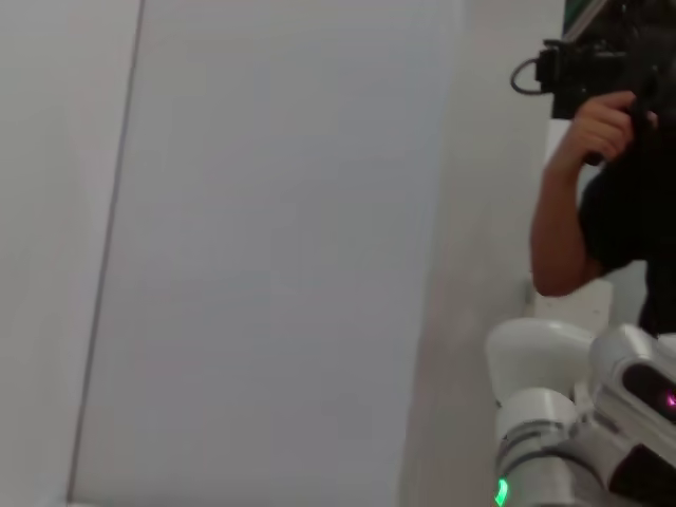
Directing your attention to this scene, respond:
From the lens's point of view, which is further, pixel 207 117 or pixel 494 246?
pixel 494 246

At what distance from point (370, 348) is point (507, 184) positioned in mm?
860

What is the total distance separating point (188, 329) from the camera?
0.769 m

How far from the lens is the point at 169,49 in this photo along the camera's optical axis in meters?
0.783

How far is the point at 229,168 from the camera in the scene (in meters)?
0.776

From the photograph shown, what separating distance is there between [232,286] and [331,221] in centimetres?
14.1

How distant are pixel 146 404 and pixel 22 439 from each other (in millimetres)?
149

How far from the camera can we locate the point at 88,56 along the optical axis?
2.206 feet

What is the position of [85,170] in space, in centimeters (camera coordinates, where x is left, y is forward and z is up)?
(26.4, 69.6, 9.2)

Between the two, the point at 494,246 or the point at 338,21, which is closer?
the point at 338,21

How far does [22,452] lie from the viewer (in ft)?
2.133

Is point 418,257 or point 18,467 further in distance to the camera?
point 418,257

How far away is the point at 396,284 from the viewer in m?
0.768

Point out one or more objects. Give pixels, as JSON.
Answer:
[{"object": "person", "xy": [602, 160]}]

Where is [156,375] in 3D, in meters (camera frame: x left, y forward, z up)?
(0.207, 0.768, -0.142)

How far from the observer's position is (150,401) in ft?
2.515

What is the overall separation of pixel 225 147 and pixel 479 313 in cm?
85.7

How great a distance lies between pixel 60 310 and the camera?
0.688 meters
